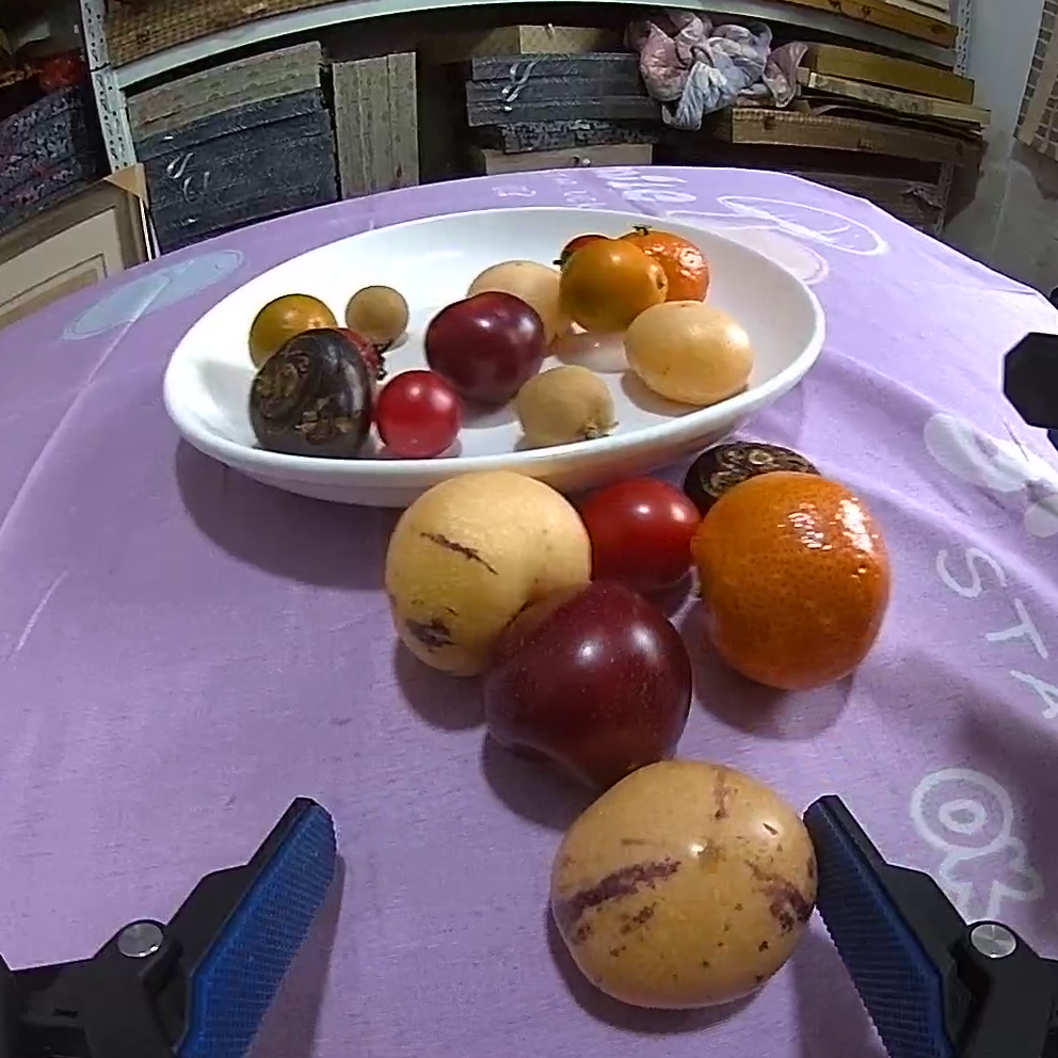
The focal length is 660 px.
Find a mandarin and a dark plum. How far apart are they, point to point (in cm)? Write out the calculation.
Mandarin: at (789, 578), depth ≈ 12.3 cm
Dark plum: at (590, 678), depth ≈ 11.6 cm
Gap in the image plane ≈ 4.4 cm
Depth gap = 12.3 - 11.6 = 0.7 cm
Total distance = sqrt(gap in the image plane^2 + depth gap^2) = sqrt(4.4^2 + 0.7^2) = 4.5 cm
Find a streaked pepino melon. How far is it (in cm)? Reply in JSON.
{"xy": [682, 881], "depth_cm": 9.1}
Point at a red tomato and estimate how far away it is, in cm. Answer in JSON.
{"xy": [639, 531], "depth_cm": 15.5}
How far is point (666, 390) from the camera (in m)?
0.208
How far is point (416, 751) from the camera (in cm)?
14.4
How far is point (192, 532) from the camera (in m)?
0.198
